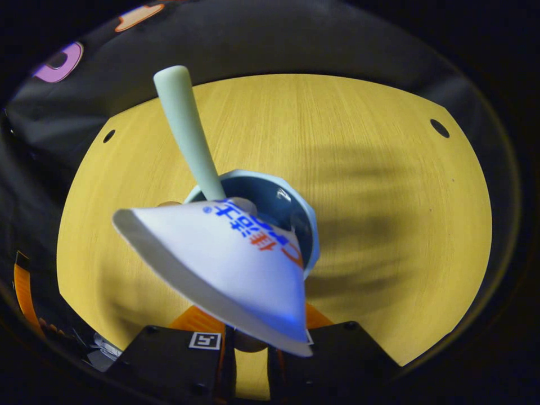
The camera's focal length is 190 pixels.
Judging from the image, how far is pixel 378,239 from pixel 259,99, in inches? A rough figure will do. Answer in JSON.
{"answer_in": 13}

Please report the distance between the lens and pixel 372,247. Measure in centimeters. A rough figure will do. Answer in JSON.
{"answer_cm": 18}

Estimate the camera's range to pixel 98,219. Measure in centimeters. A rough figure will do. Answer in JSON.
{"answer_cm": 24}

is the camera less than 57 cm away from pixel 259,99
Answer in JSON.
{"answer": true}

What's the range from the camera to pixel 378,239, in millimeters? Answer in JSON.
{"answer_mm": 182}

